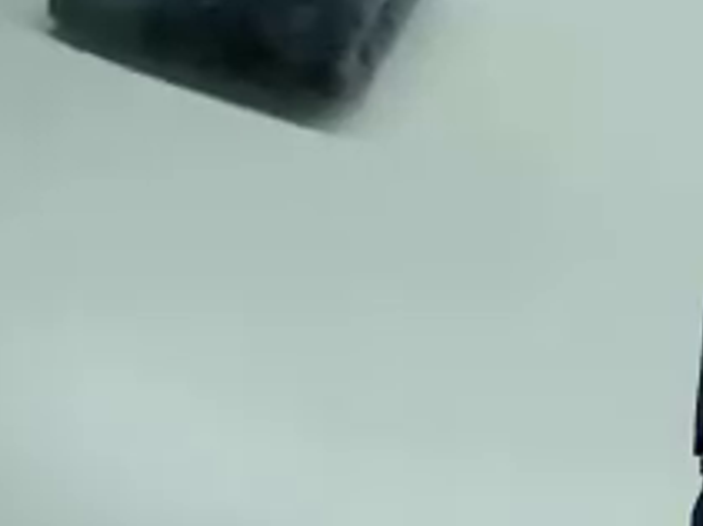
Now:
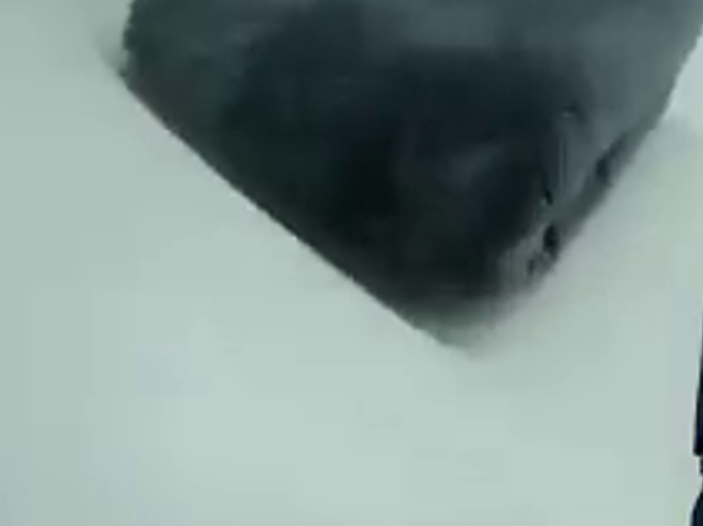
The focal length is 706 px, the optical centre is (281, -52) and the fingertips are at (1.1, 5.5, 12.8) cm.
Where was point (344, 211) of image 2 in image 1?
[233, 66]
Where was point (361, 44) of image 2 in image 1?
out of view
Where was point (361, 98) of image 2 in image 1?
out of view
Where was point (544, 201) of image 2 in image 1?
[354, 28]
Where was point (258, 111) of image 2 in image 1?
[164, 21]
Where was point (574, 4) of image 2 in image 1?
out of view
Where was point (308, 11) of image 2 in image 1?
out of view
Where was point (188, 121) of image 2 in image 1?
[114, 46]
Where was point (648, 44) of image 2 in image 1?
out of view
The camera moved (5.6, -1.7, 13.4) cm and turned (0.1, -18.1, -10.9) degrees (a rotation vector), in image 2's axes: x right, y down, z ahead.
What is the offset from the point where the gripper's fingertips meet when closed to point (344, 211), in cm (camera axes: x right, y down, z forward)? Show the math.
Match in image 1: (233, 66)
Lens distortion: too large to triangulate
Depth ≈ 20.8 cm
Right of the camera ≈ 2.0 cm
Down from the camera ≈ 8.2 cm
From the fingertips = (right, down, depth) − fingertips = (2.0, 8.2, 20.8) − (1.1, 5.5, 12.8) = (0.9, 2.7, 8.0) cm
Between the fingers? no
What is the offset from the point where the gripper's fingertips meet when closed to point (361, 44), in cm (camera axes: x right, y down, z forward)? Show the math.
Match in image 1: out of view, so can't triangulate
Depth ≈ 22.8 cm
Right of the camera = (x − centre x) × depth ÷ focal length = (361 − 281) × 22.8 ÷ 706 = 2.6 cm
Down from the camera = (y − centre y) × depth ÷ focal length = (44 − (-52)) × 22.8 ÷ 706 = 3.1 cm
From the fingertips = (right, down, depth) − fingertips = (2.6, 3.1, 22.8) − (1.1, 5.5, 12.8) = (1.5, -2.4, 10.0) cm
Between the fingers? no
